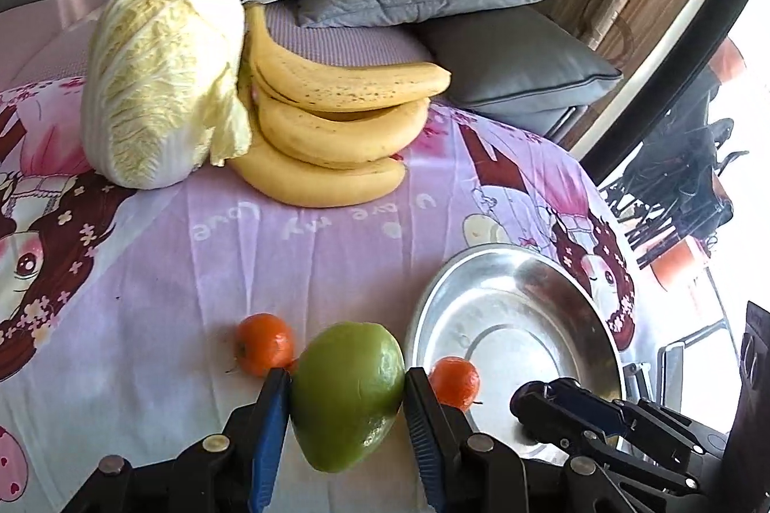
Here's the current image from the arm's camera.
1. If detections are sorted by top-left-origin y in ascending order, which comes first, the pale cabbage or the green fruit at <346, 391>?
The pale cabbage
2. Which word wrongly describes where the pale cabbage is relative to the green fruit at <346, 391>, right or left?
Right
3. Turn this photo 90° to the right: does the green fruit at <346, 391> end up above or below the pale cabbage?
Below
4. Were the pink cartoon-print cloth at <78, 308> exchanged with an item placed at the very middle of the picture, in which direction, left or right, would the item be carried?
Left
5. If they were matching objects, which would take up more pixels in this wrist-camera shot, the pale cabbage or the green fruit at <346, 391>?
The green fruit
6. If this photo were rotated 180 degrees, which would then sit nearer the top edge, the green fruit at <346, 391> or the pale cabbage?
The green fruit
